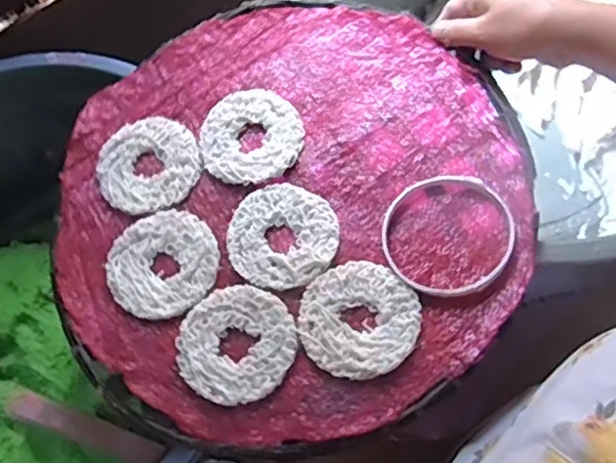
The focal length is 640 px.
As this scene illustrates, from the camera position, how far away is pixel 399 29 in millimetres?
511

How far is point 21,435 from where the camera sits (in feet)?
1.89

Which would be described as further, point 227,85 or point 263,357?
point 227,85

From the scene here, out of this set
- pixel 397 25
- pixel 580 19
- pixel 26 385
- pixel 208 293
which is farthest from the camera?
pixel 26 385

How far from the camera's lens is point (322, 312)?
1.456ft

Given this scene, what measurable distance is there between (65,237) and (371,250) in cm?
23.1

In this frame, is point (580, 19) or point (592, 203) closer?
point (580, 19)

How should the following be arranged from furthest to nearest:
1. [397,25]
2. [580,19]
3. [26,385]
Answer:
1. [26,385]
2. [397,25]
3. [580,19]

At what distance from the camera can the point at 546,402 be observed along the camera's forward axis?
0.34 m

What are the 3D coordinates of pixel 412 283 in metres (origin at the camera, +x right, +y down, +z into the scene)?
(0.071, 0.035, 0.437)

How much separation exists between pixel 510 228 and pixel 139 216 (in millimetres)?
272

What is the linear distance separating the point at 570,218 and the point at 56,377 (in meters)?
0.51

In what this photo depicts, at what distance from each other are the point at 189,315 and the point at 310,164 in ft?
0.47

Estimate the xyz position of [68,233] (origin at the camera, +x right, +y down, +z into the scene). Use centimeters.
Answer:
(-18.2, 0.2, 49.4)

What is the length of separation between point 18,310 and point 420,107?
416 mm

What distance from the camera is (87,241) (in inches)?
19.39

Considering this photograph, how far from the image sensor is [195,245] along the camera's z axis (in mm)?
477

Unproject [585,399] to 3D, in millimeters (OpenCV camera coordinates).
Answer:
(136, 82, 315)

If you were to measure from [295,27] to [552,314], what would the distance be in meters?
0.35

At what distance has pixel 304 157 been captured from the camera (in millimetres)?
493

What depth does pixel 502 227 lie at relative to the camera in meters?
0.44

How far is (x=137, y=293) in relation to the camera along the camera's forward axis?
1.539 feet

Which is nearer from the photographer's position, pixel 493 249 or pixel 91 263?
pixel 493 249
